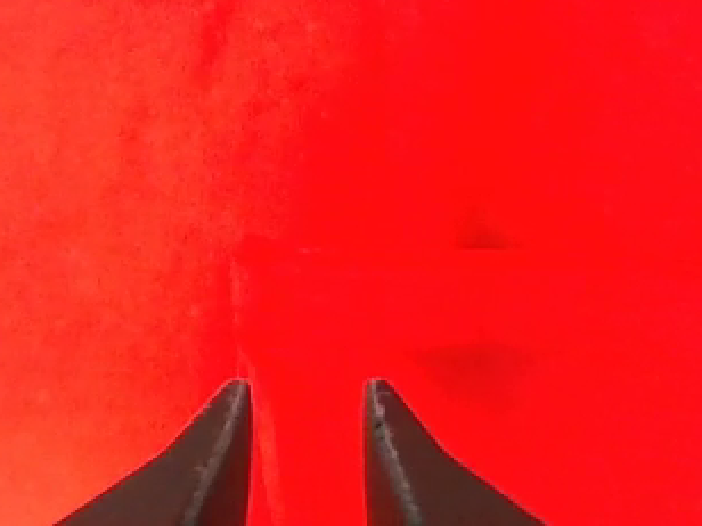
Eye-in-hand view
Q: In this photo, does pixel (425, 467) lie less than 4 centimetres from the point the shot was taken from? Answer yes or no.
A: no
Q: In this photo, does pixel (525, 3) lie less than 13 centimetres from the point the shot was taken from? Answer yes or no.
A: no
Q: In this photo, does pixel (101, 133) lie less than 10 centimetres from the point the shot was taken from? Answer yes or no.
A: no
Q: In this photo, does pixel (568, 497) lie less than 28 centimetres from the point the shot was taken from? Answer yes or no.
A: yes
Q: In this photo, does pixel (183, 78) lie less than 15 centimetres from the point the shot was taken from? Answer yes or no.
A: no
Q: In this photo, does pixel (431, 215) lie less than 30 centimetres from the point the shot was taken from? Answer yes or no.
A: yes
